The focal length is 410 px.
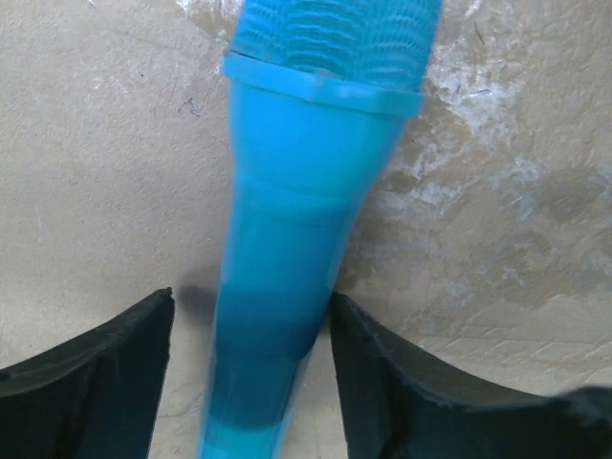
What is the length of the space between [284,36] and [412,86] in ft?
0.129

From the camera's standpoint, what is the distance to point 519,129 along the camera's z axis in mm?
130

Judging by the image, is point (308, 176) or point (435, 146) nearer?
point (308, 176)

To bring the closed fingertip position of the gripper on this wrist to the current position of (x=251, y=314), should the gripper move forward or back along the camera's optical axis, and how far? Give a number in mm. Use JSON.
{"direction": "back", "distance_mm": 19}

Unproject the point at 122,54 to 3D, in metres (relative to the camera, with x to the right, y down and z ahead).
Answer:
(-0.057, -0.055, 0.124)

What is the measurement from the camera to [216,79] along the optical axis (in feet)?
0.413

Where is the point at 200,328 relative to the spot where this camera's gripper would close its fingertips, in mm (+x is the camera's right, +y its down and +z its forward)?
(-22, 13, 12)

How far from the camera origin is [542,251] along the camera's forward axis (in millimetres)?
143

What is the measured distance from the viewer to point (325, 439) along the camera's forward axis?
0.177 metres

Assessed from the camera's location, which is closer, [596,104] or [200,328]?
[596,104]

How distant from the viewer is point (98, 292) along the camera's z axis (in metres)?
0.154

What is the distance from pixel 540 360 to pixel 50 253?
0.190 m

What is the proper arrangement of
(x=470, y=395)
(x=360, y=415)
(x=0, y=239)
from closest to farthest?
(x=470, y=395) < (x=360, y=415) < (x=0, y=239)

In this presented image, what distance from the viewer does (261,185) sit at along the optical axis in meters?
0.113

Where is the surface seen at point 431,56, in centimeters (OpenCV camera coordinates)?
(3.6, -5.0, 12.3)

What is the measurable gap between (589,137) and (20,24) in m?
0.178

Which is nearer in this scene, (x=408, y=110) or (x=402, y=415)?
(x=402, y=415)

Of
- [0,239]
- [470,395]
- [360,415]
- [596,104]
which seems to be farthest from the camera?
[0,239]

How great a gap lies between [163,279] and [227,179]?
1.85 inches

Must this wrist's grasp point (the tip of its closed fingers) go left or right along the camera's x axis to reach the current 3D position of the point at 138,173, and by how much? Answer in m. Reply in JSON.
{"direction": "left", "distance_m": 0.038}

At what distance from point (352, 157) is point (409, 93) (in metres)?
0.024

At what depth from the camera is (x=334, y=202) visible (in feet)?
0.380

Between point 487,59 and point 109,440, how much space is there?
0.457 ft

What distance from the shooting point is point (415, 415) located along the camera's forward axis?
64 millimetres

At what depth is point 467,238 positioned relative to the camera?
0.142 m

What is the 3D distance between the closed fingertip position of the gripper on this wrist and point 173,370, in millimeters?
52

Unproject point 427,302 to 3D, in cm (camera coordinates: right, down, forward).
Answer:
(4.4, 2.6, 15.1)
